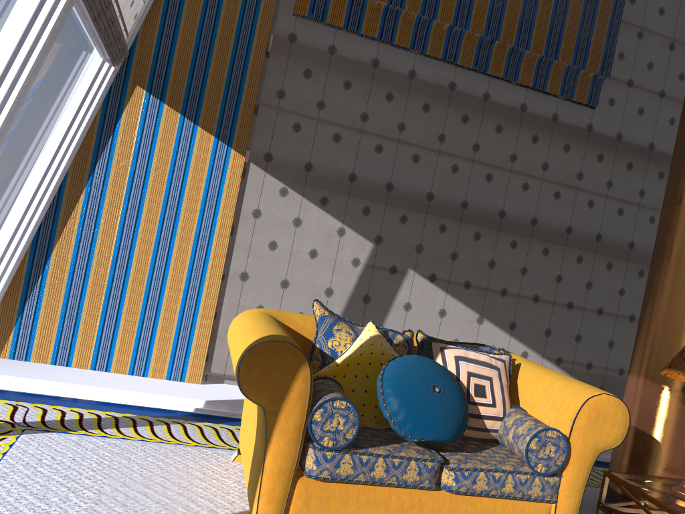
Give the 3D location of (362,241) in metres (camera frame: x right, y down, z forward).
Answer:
(0.06, -0.17, 4.63)

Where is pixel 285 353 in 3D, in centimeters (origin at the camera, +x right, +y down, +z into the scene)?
(-27, 36, 235)

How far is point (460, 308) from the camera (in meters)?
4.89

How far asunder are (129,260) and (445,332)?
2500 mm

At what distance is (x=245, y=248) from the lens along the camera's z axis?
14.4 ft

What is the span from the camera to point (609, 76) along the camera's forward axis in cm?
496

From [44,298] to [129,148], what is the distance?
1.17m

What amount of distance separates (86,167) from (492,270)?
3.18m

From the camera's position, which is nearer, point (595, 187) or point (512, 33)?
point (512, 33)

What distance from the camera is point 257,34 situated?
4294mm

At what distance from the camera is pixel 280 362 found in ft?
7.69

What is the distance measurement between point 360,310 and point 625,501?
2.23m

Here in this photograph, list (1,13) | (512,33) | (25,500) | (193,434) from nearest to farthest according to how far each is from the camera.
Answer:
(25,500) → (193,434) → (512,33) → (1,13)

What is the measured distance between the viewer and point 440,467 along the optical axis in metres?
2.62

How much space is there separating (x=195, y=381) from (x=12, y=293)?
1.36m

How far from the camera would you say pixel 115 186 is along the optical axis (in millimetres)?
4095

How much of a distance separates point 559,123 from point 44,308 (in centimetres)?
424

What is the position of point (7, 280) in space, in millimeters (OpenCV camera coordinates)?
(-2277, 110, 3880)

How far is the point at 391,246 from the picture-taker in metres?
4.70

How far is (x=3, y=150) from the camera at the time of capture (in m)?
22.4

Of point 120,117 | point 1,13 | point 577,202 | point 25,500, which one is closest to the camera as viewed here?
point 25,500

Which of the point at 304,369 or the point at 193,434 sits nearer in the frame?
the point at 304,369

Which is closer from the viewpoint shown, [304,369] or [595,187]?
[304,369]
